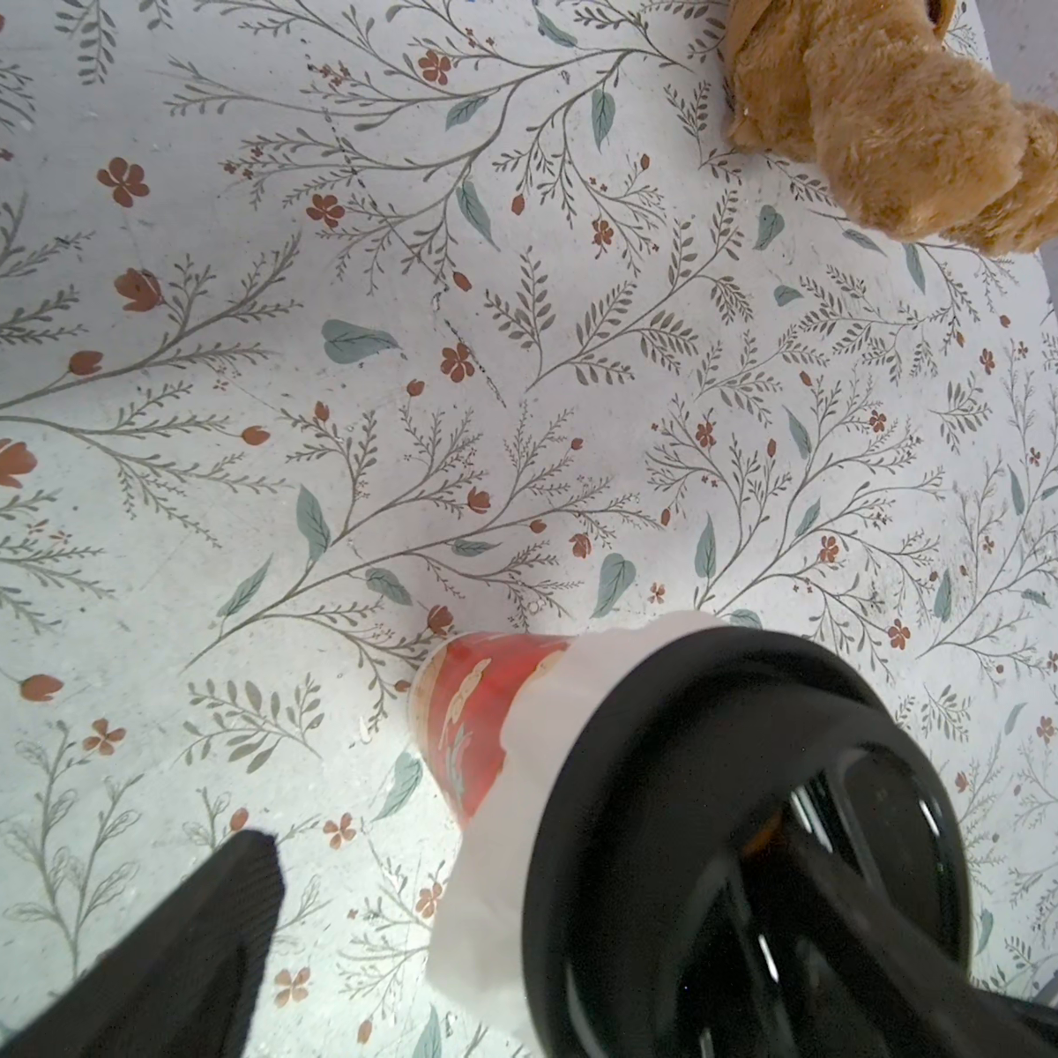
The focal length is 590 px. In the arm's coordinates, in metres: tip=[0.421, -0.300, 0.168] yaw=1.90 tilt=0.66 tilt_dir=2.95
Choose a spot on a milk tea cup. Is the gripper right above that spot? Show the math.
Milk tea cup: at (470, 725)
Spot straight below the gripper: (532, 858)
Offset right in the picture ~ 0.013 m (measured in the arm's xy plane; from this camera angle, the point appears left of the landing spot)
Offset up in the picture ~ 0.001 m
Picture right, in the arm's axes = (cos(yaw), sin(yaw)) = (cos(1.90), sin(1.90)) = (-0.323, 0.946)
Picture up, in the arm's axes = (-sin(yaw), cos(yaw)) = (-0.946, -0.323)
Move = offset right * picture right + offset up * picture up = 0.013 * (-0.323, 0.946) + 0.001 * (-0.946, -0.323) = (-0.005, 0.012) m
Target = tip + move = (0.421, -0.300) + (-0.005, 0.012) = (0.416, -0.288) m
Distance to move = sqrt((-0.005)**2 + 0.012**2) = 0.013 m
Lined up (within 0.02 m)? 0.013 < 0.02, so yes
